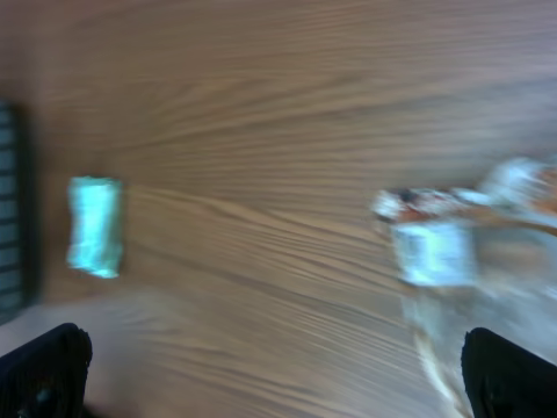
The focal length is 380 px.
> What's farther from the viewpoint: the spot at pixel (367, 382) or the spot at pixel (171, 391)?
The spot at pixel (171, 391)
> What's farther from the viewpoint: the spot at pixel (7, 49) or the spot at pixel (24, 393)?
The spot at pixel (7, 49)
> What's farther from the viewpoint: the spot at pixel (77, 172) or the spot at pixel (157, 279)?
The spot at pixel (77, 172)
